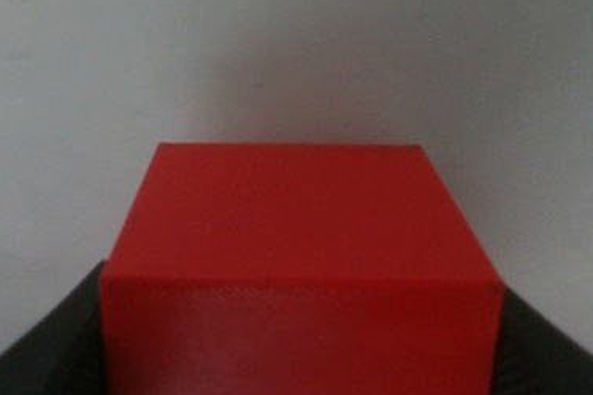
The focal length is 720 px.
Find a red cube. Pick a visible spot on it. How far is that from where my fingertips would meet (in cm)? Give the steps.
Where the fingertips would meet: pixel (290, 316), depth ≈ 11.9 cm
Red cube: pixel (302, 294), depth ≈ 9.1 cm
Ahead = object depth - fingertip depth = 9.1 - 11.9 = -2.8 cm
Right of the fingertips ≈ 0.0 cm
Down from the fingertips ≈ -1.0 cm
Distance = sqrt(ahead^2 + right^2 + down^2) = sqrt((-2.8)^2 + 0.0^2 + (-1.0)^2) = 3.0 cm
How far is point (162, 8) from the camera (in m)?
0.146
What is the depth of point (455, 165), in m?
0.151
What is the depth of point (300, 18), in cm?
14.4
